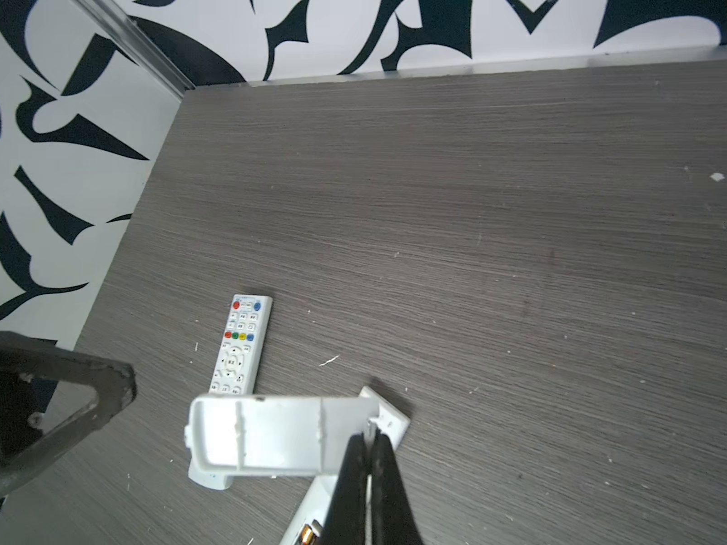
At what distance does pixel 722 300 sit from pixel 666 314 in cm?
3.4

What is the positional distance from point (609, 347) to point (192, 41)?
0.677 meters

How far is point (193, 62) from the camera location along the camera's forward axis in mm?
549

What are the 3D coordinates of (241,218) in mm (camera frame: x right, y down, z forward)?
(-168, -69, 423)

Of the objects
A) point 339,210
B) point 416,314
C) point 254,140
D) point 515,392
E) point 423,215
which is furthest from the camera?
point 254,140

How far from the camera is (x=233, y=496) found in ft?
1.020

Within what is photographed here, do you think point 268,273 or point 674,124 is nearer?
point 674,124

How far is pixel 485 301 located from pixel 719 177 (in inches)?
7.82

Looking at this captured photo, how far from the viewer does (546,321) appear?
25.1 cm

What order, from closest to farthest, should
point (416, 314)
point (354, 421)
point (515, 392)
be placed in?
point (354, 421), point (515, 392), point (416, 314)

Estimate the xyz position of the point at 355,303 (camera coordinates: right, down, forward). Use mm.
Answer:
(-9, 31, 321)

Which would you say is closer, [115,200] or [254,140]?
[254,140]

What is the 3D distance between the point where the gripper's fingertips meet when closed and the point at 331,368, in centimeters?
22.3

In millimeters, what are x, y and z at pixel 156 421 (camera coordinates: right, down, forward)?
(-252, 171, 376)

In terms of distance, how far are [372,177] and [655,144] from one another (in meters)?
0.262

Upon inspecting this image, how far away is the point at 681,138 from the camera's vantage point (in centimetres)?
25.4

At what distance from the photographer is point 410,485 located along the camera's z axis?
0.835ft

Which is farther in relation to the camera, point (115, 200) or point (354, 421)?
point (115, 200)

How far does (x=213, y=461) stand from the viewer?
101 millimetres

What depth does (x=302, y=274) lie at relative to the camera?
14.07 inches

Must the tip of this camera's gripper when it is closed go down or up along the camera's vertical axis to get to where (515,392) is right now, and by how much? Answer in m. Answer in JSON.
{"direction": "down", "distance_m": 0.040}

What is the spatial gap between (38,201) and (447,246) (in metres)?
0.606

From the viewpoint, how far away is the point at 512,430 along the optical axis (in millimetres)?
239

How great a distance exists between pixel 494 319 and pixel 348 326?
140 mm

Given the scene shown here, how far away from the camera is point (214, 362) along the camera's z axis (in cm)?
36.8

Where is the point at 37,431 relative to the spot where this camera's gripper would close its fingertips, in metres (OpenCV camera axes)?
(-0.137, 0.011, 0.035)

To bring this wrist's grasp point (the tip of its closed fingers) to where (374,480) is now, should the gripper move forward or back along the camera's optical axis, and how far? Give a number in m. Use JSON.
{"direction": "back", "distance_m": 0.021}
